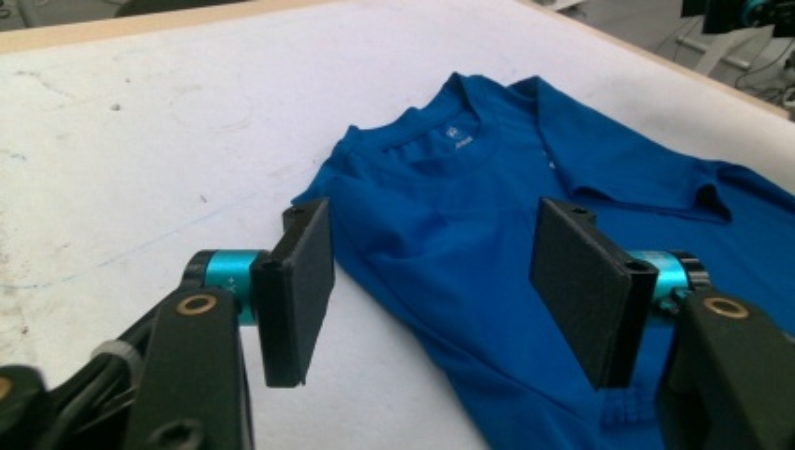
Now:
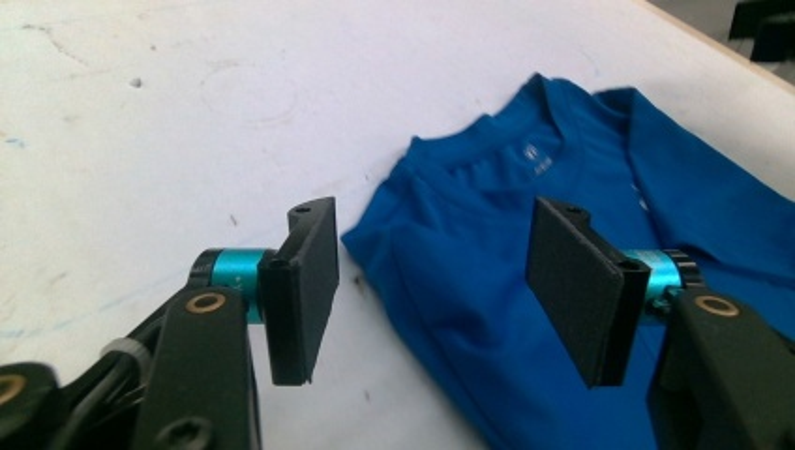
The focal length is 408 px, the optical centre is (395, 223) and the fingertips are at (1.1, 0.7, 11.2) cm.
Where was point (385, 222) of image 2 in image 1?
[327, 188]
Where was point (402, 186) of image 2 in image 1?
[341, 162]
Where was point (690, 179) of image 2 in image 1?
[590, 142]
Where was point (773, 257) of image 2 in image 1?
[662, 195]
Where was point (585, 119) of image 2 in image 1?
[500, 104]
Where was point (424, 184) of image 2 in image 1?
[359, 159]
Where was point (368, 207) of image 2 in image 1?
[313, 180]
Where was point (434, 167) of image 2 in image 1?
[368, 147]
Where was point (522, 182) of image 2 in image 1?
[444, 153]
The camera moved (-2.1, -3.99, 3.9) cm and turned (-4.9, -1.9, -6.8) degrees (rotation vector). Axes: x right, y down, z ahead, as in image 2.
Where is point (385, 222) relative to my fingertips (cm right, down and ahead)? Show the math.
Same point in image 1: (327, 188)
Lens distortion: small
With the camera's turn undone = (327, 188) rotated by (4.9, 1.9, 6.8) degrees = (347, 146)
Disparity in y = 146 - 222 = -76 px
Pixels from centre = 146 - 223 = -77 px
Depth = (focal length * move down - pixels from centre * move ahead) / disparity = (408 * (-3.99) - (-77) * 3.9) / (-76) = (-1627.92 - (-300.3)) / (-76) = -1327.62 / (-76) = 17.5 cm
Right of the camera = (x - centre x) * depth / focal length = (385 - 395) * 17.5 / 408 = -0.4 cm
Down from the camera = (y - centre y) * depth / focal length = (222 - 223) * 17.5 / 408 = 0.0 cm
From the fingertips = (right, down, depth) - fingertips = (-0.4, 0.0, 17.5) - (1.1, 0.7, 11.2) = (-1.5, -0.7, 6.3) cm
Between the fingers? no
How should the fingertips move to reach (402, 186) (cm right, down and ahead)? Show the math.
Same point in image 1: (341, 162)
Lens distortion: small
With the camera's turn undone = (341, 162) rotated by (4.9, 1.9, 6.8) degrees = (364, 121)
Disparity in y = 121 - 186 = -65 px
Pixels from centre = 121 - 223 = -102 px
Depth = (focal length * move down - pixels from centre * move ahead) / disparity = (408 * (-3.99) - (-102) * 3.9) / (-65) = (-1627.92 - (-397.8)) / (-65) = -1230.12 / (-65) = 18.9 cm
Right of the camera = (x - centre x) * depth / focal length = (402 - 395) * 18.9 / 408 = 0.3 cm
Down from the camera = (y - centre y) * depth / focal length = (186 - 223) * 18.9 / 408 = -1.7 cm
From the fingertips = (right, down, depth) - fingertips = (0.3, -1.7, 18.9) - (1.1, 0.7, 11.2) = (-0.8, -2.4, 7.7) cm
Between the fingers? no
